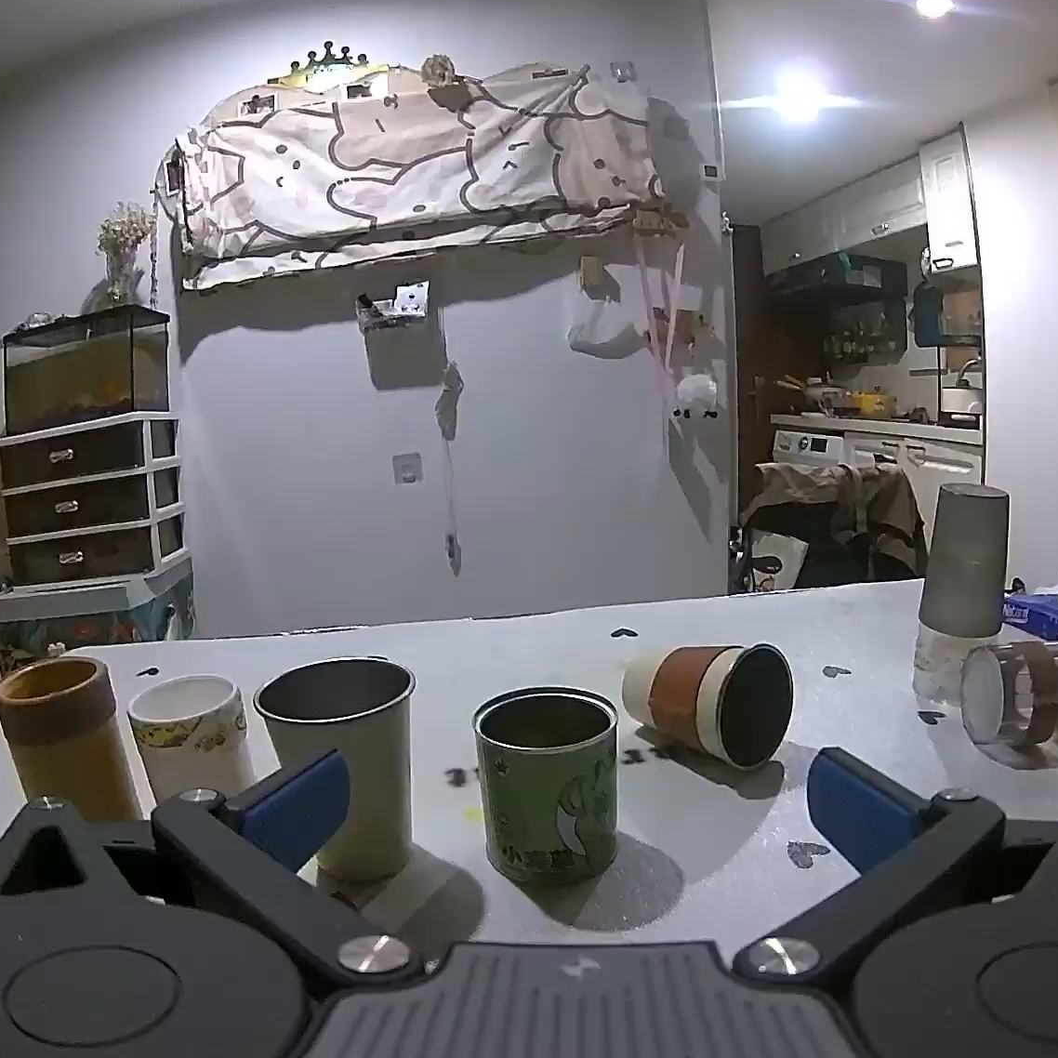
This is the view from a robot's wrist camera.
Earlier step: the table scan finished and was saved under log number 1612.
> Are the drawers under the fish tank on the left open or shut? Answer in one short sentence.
The drawers are shut.
> How far would I have to move to get from the upright green tin at (x=547, y=787) to the brown-banded cup at (x=710, y=704) in a straight line? Give it in cm. Leave out the unit.
13.7
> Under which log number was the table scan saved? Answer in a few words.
Log number 1612
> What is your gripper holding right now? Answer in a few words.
Nothing, it's empty.
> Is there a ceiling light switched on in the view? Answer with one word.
Yes
